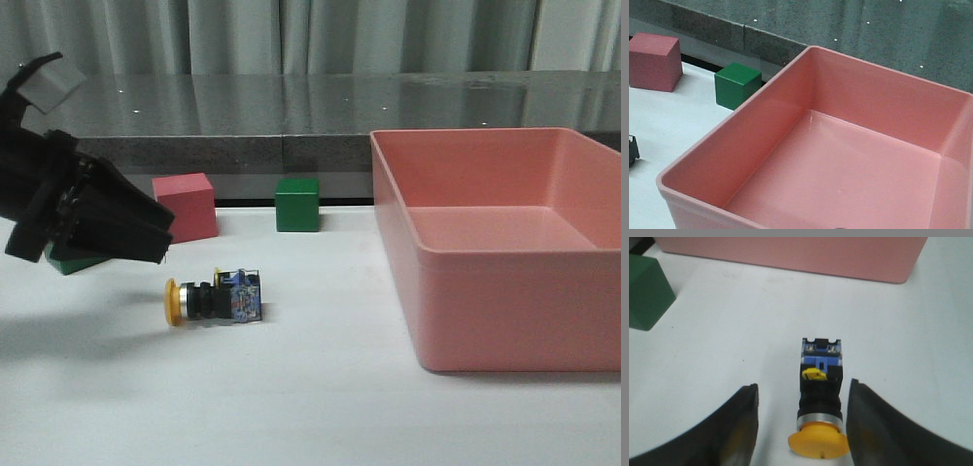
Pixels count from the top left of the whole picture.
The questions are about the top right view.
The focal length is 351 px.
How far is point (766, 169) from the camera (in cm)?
42.8
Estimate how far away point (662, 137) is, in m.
0.452
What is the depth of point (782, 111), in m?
0.451
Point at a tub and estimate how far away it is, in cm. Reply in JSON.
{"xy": [816, 177], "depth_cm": 43.4}
